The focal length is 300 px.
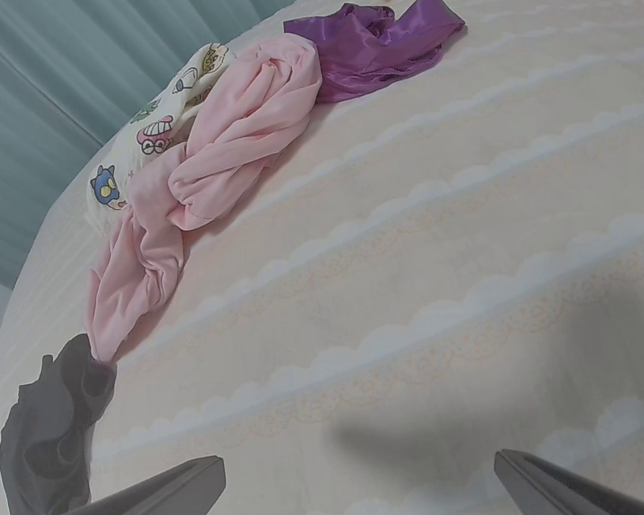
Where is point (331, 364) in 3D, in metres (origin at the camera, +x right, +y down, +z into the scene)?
(0.004, 0.054, 0.146)

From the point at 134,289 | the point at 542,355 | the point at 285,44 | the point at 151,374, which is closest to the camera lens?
the point at 542,355

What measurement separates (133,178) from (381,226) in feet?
0.679

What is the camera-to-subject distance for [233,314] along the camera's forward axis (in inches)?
7.84

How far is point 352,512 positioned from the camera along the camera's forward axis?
101 mm

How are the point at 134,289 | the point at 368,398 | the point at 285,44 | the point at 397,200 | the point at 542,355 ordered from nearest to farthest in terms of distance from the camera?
the point at 542,355, the point at 368,398, the point at 397,200, the point at 134,289, the point at 285,44

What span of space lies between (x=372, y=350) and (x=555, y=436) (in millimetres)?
91

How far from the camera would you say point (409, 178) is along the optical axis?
0.191 m

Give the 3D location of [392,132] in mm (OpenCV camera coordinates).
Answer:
(53, -99, 227)

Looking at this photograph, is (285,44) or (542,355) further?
(285,44)

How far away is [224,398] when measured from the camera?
0.543ft

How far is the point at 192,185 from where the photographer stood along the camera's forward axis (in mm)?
237

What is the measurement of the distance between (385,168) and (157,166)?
180 millimetres

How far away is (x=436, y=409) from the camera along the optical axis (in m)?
0.111

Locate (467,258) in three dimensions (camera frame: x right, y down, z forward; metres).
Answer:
(0.074, -0.001, 0.143)

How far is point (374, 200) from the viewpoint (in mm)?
194

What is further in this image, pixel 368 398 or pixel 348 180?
pixel 348 180

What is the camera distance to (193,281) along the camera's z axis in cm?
24.4

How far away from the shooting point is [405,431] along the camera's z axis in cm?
11.2

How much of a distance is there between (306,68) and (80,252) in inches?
20.00

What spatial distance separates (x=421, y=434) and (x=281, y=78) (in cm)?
30.2

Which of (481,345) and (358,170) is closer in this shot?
(481,345)

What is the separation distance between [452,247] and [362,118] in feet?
0.532
